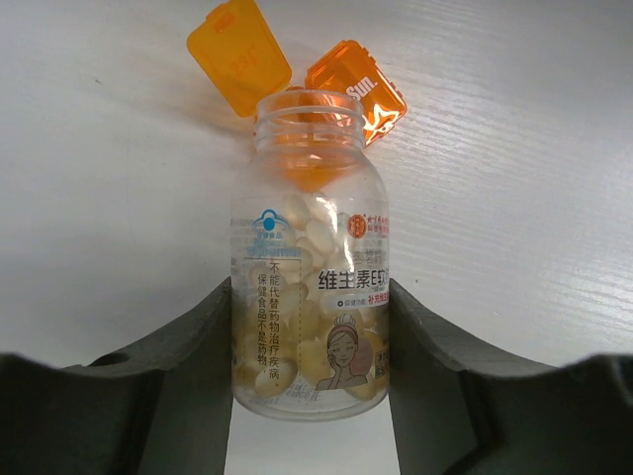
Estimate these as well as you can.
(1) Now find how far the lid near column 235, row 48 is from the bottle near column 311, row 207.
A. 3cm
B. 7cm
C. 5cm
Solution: B
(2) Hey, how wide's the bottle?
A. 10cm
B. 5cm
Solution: B
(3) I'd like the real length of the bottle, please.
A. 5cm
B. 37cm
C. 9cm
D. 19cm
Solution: C
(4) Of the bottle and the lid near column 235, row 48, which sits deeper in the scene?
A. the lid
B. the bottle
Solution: A
